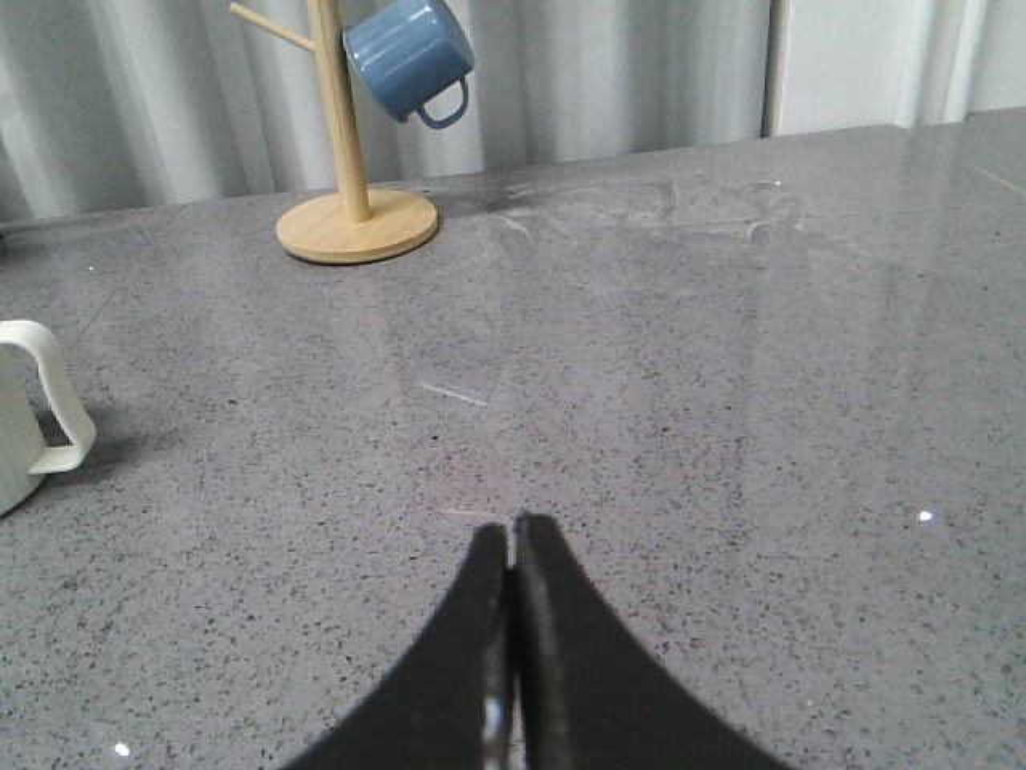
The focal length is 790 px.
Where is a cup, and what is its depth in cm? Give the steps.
Pixel: (411, 52)
Endpoints: (372, 92), (465, 38)
Apparent size = √((465 - 372)² + (92 - 38)²) = 108 px
Real size ≈ 7.7 cm
Distance = focal length × real size / apparent size = 790 × 7.7 / 108 = 56.3 cm
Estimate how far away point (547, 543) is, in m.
0.105
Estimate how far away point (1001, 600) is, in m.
0.286
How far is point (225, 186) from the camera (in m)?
0.741
